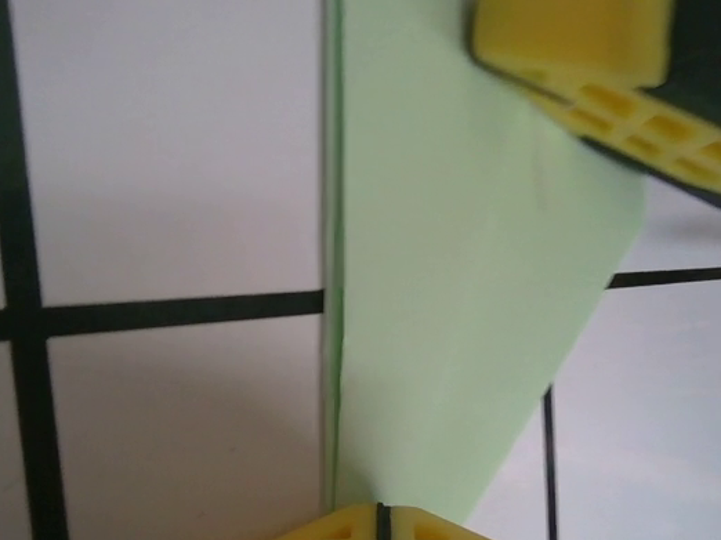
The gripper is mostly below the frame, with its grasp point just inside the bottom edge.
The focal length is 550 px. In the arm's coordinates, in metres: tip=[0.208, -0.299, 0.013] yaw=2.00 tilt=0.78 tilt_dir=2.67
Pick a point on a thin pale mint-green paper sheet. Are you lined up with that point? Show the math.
Thin pale mint-green paper sheet: at (481, 228)
Going straight down, the gripper lands at: (367, 525)
Error right in the image ≈ 0.028 m
Error up in the image ≈ 0.056 m
Image right, in the arm's axes = (cos(yaw), sin(yaw)) = (cos(2.00), sin(2.00)) = (-0.416, 0.909)
Image up, in the arm's axes = (-sin(yaw), cos(yaw)) = (-0.909, -0.416)
Move = error right × image right + error up × image up = 0.028 × (-0.416, 0.909) + 0.056 × (-0.909, -0.416) = (-0.063, 0.002) m
New position = tip + move = (0.208, -0.299) + (-0.063, 0.002) = (0.145, -0.297) m
Distance to move = √((-0.063)² + 0.002²) = 0.063 m
Lined up (within 0.02 m)? 0.063 ≥ 0.02, so no
